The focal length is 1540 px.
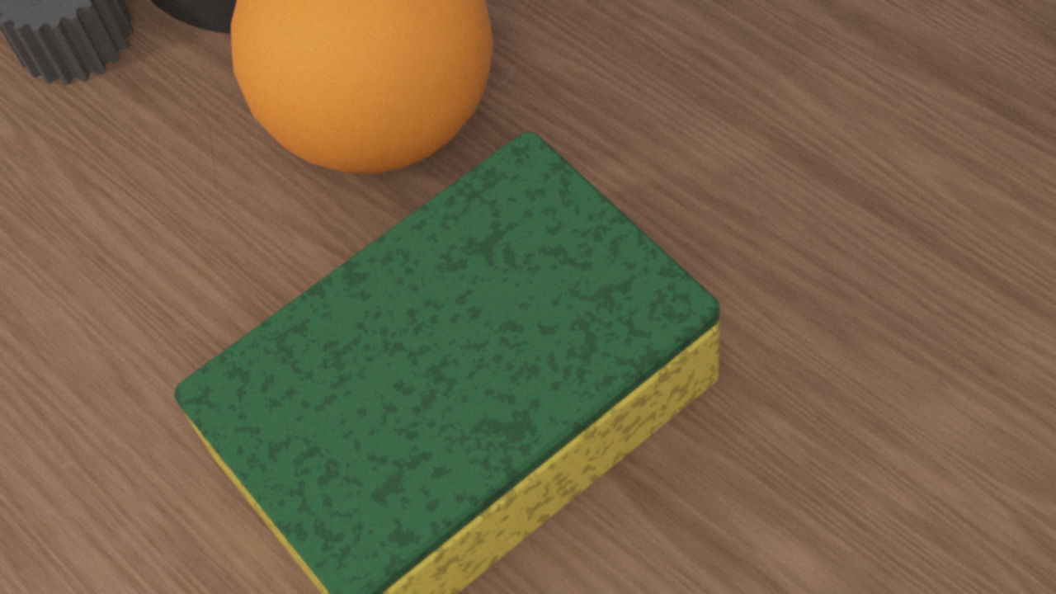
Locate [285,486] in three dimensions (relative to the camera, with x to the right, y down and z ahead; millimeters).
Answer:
(-52, 41, 331)

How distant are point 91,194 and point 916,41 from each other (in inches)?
9.00

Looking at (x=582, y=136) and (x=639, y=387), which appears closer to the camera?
(x=639, y=387)

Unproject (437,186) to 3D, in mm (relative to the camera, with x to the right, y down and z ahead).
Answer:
(-24, -29, 410)

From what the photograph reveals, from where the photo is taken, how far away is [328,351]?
347mm

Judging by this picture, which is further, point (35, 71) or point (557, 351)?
point (35, 71)

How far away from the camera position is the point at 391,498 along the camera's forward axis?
32.7cm

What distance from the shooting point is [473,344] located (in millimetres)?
344

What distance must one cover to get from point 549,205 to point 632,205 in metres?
0.046

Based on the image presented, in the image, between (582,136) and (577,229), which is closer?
(577,229)

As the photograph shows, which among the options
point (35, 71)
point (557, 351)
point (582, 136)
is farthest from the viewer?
point (35, 71)

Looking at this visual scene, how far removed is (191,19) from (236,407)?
0.150 meters

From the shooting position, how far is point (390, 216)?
0.407m

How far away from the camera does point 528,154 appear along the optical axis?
36.9 cm

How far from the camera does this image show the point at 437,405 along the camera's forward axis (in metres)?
0.338

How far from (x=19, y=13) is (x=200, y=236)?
8.3 cm

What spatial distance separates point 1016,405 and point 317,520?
0.165 meters

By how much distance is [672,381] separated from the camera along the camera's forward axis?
0.352 m

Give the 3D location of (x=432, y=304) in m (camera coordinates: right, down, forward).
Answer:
(-0.022, 0.002, 0.351)

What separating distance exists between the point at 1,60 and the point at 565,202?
190 mm

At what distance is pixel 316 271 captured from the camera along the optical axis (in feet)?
1.314

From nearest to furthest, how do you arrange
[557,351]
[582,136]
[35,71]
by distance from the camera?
[557,351] < [582,136] < [35,71]

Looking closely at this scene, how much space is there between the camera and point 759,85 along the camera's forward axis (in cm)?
41.7
